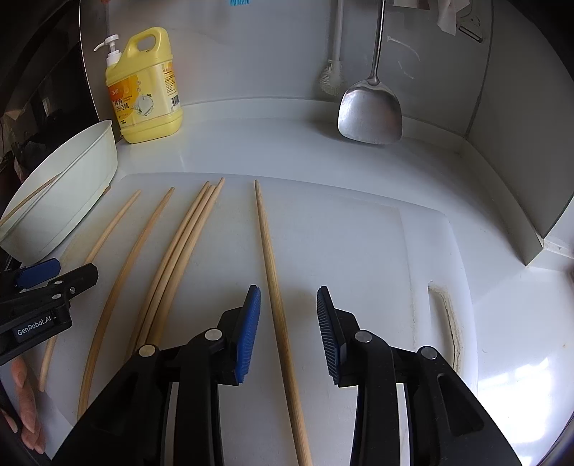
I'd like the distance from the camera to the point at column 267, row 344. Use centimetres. 11.4
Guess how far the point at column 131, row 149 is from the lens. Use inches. 12.2
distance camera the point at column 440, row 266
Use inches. 5.7
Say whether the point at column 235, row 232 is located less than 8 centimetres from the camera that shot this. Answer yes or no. no
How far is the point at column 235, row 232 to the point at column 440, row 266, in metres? 0.164
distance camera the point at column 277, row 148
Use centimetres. 26.7
